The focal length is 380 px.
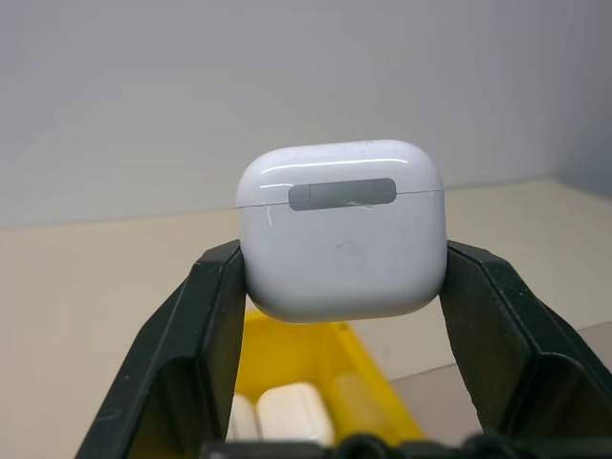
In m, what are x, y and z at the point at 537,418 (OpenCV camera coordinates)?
(0.039, 0.032, 0.063)

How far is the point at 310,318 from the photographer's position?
91 millimetres

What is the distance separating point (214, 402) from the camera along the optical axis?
0.214 feet

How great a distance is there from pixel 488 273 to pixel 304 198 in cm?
4.2

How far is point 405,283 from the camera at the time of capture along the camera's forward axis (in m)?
0.086

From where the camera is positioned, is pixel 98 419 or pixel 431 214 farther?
pixel 431 214

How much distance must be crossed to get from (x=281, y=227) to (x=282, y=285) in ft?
0.044

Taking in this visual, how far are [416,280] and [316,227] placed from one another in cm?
2.6

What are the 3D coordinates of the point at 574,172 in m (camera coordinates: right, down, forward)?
(0.616, -0.134, 0.854)

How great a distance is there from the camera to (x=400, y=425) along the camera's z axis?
0.170 meters

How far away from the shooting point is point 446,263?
0.300 feet

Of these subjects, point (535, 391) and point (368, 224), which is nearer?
point (535, 391)

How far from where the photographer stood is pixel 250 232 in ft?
0.288

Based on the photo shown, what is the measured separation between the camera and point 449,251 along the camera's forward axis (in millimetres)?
92

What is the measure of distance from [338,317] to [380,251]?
0.019m

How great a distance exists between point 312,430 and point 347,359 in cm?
5.2

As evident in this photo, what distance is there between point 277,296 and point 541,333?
5.2cm

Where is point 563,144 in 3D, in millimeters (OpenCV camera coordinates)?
(573, -191, 826)

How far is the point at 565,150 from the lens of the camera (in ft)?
2.728

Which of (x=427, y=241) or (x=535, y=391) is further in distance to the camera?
(x=427, y=241)

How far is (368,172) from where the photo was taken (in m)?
0.086
